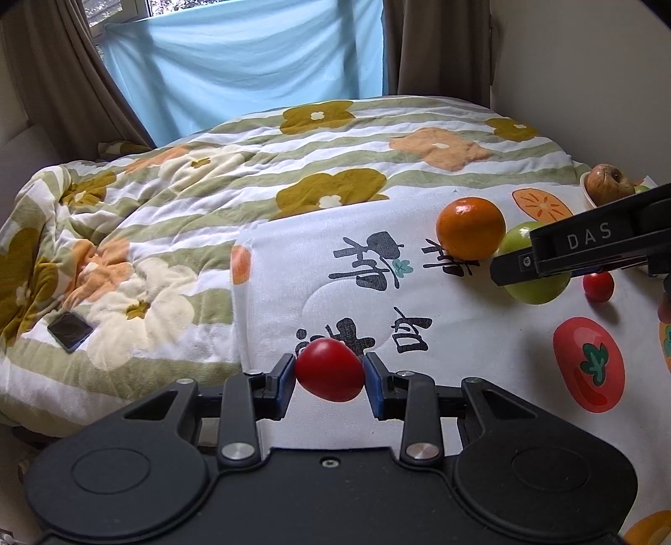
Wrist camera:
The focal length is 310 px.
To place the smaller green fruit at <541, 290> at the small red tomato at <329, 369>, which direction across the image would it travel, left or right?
left
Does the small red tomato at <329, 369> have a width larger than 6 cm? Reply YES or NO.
NO
